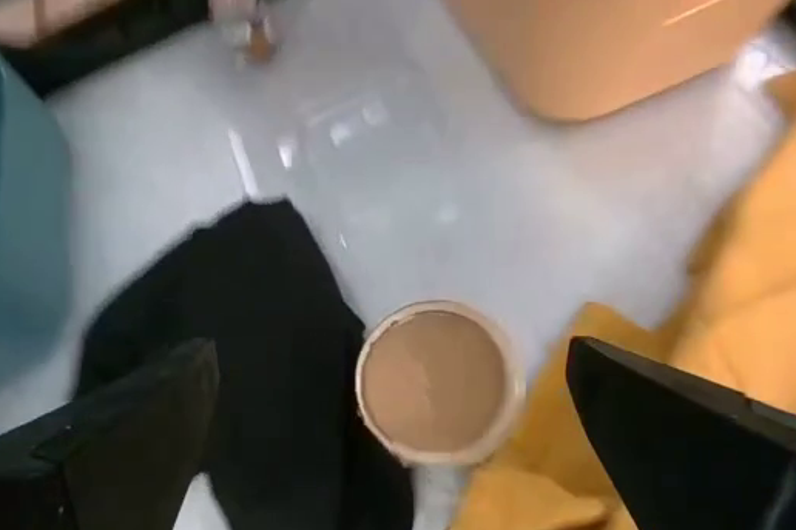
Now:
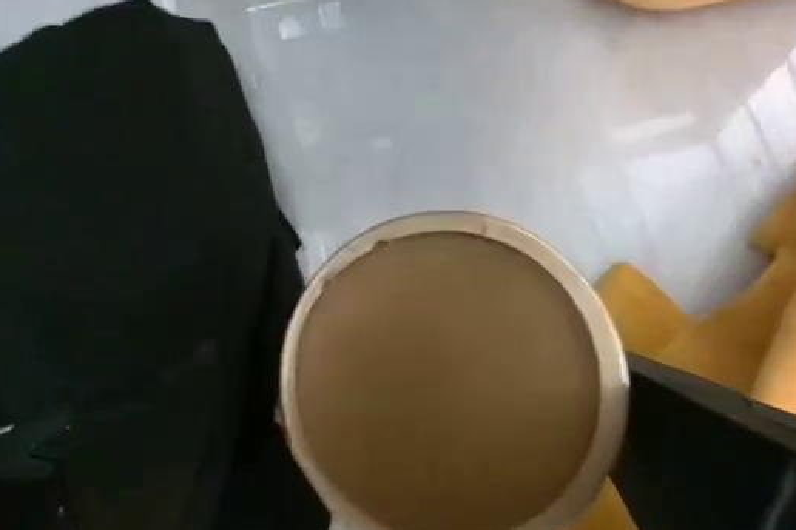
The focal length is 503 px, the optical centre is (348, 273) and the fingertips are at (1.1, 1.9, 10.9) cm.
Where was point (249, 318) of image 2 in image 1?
[338, 383]
